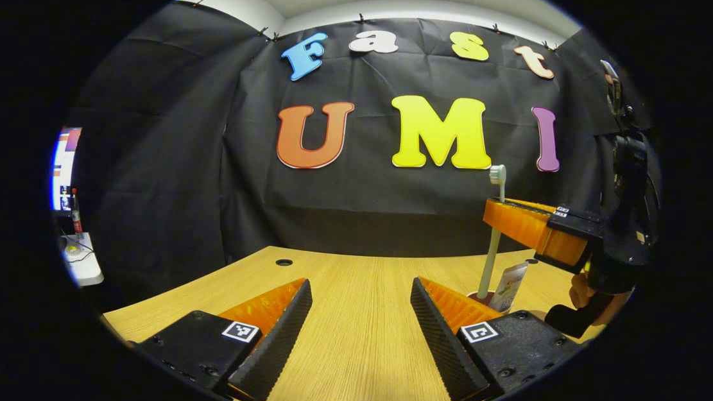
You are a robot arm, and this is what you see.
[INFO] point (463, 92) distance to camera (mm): 630
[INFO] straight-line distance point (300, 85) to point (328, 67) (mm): 157
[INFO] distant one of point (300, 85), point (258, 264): point (300, 85)
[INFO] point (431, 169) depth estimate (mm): 665
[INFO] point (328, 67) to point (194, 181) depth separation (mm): 126
